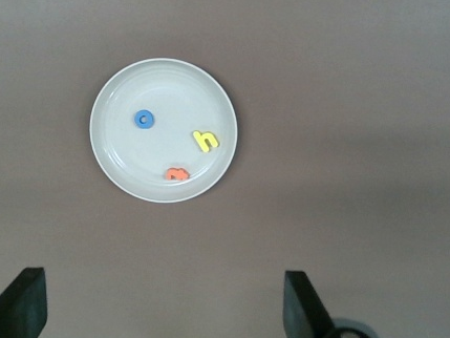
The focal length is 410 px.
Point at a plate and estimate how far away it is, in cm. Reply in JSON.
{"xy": [164, 122], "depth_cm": 56.4}
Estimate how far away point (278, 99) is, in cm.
55.4
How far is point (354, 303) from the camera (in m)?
0.62
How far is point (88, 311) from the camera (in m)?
0.64
